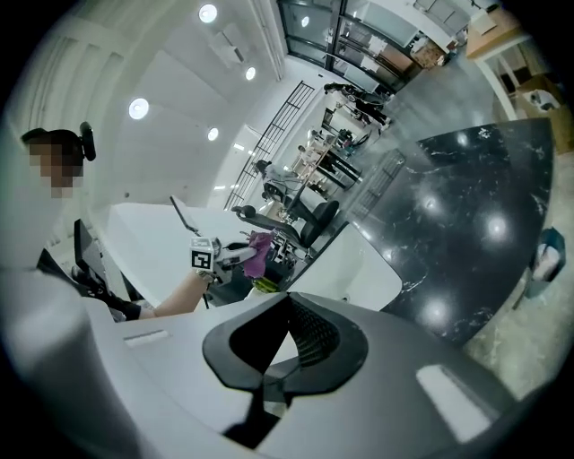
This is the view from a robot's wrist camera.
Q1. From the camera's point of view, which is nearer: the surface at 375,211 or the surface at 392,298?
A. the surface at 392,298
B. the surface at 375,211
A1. A. the surface at 392,298

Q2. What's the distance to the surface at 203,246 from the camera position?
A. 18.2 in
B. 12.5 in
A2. B. 12.5 in

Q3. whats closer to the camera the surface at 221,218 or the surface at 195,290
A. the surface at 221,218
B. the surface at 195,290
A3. B. the surface at 195,290

